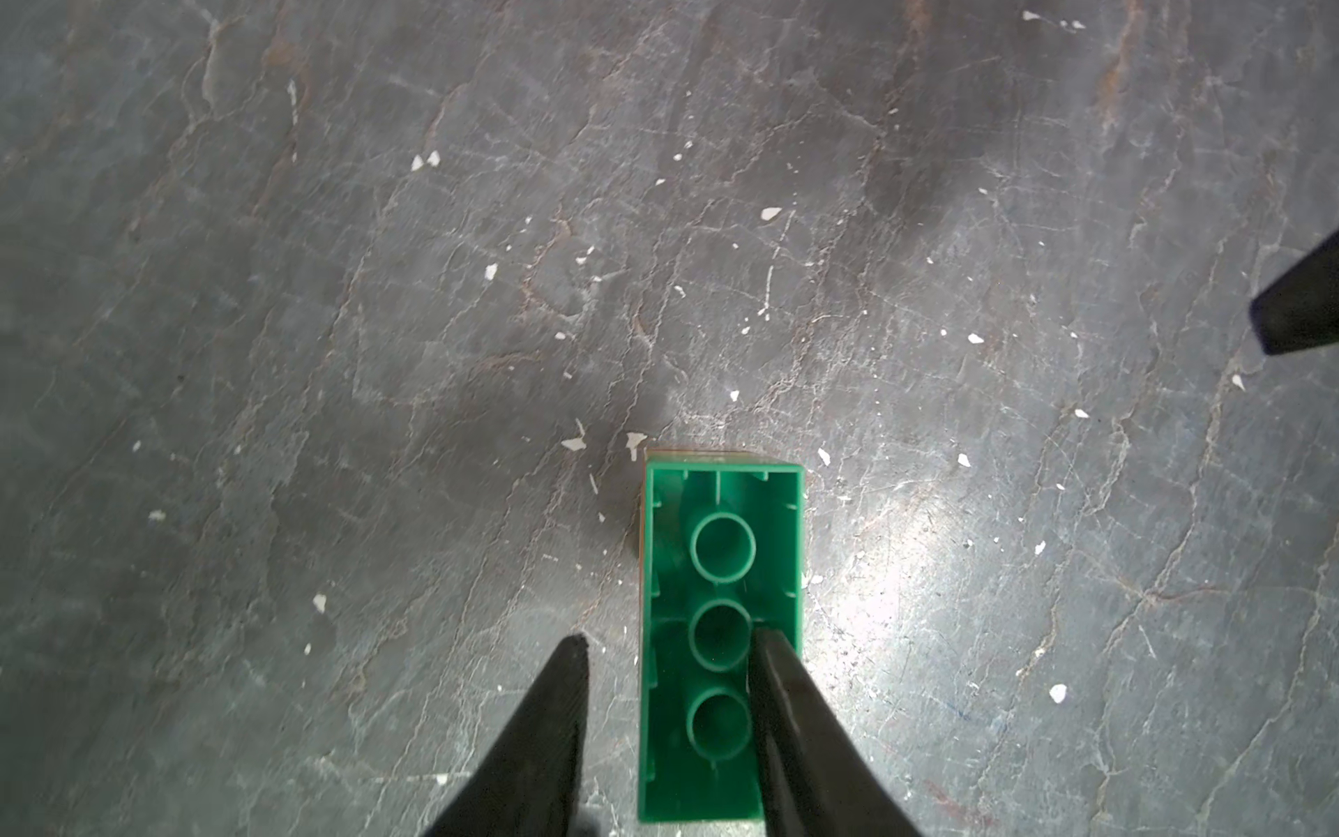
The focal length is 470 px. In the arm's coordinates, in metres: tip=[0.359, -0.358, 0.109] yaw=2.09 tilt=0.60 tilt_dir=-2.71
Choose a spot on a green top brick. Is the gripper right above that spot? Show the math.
Green top brick: pixel (690, 704)
Where the gripper would land: (667, 657)
Gap right in the image ≈ 0.004 m
Gap up in the image ≈ -0.007 m
Image right, in the arm's axes = (cos(yaw), sin(yaw)) = (cos(2.09), sin(2.09)) = (-0.496, 0.868)
Image up, in the arm's axes = (-sin(yaw), cos(yaw)) = (-0.868, -0.496)
Move = gap right × image right + gap up × image up = 0.004 × (-0.496, 0.868) + (-0.007) × (-0.868, -0.496) = (0.004, 0.007) m
New position = tip + move = (0.359, -0.358) + (0.004, 0.007) = (0.363, -0.351) m
Distance to move = √(0.004² + 0.007²) = 0.008 m
Lined up (within 0.02 m)? 0.008 < 0.02, so yes
